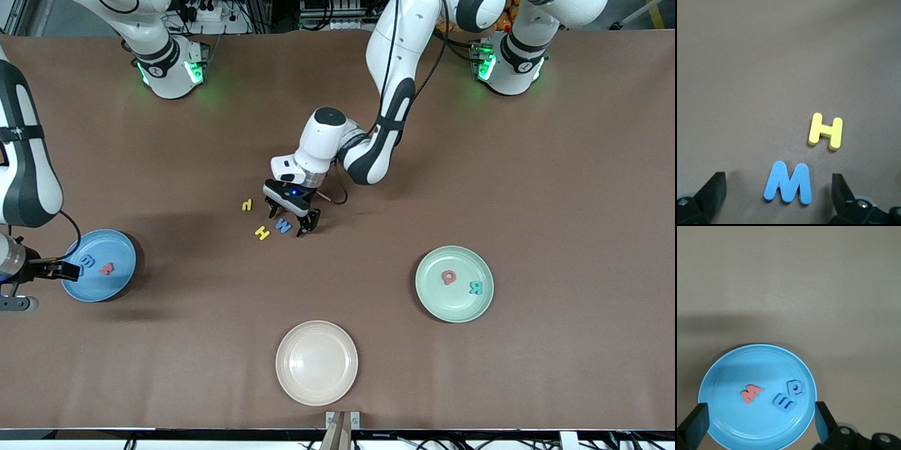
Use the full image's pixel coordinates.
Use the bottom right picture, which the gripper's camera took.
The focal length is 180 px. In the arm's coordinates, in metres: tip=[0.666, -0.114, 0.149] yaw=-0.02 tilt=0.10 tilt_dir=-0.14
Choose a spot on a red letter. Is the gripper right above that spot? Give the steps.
Red letter: pixel (751, 394)
Going straight down, the gripper lands at: (757, 362)
Error right in the image ≈ -0.012 m
Error up in the image ≈ -0.053 m
Image right, in the arm's axes = (cos(yaw), sin(yaw)) = (cos(-0.02), sin(-0.02)) = (1.000, -0.020)
Image up, in the arm's axes = (-sin(yaw), cos(yaw)) = (0.020, 1.000)
Move = error right × image right + error up × image up = -0.012 × (1.000, -0.020) + (-0.053) × (0.020, 1.000) = (-0.013, -0.053) m
Target = tip + move = (0.666, -0.114) + (-0.013, -0.053) = (0.653, -0.167) m
Length of the move = √((-0.013)² + (-0.053)²) = 0.055 m
Lined up (within 0.02 m)? 0.055 ≥ 0.02, so no
